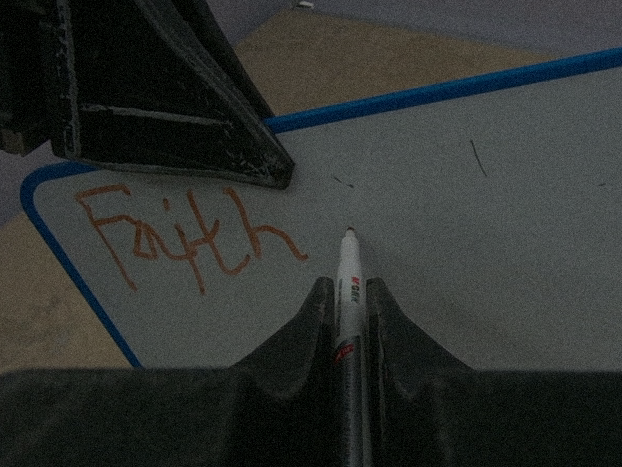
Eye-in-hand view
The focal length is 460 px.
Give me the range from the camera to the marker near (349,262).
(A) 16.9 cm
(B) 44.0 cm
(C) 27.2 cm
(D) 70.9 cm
(A) 16.9 cm

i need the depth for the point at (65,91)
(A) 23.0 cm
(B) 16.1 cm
(B) 16.1 cm

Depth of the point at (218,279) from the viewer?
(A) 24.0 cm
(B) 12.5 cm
(A) 24.0 cm

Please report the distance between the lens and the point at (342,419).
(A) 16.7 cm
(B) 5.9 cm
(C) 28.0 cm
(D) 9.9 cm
(D) 9.9 cm

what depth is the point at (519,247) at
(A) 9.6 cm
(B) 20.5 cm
(B) 20.5 cm

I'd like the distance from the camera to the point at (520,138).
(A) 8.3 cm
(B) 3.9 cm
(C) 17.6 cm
(C) 17.6 cm

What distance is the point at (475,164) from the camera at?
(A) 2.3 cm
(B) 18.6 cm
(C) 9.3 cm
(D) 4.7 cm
(B) 18.6 cm

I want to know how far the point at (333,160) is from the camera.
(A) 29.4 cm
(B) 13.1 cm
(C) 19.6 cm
(C) 19.6 cm

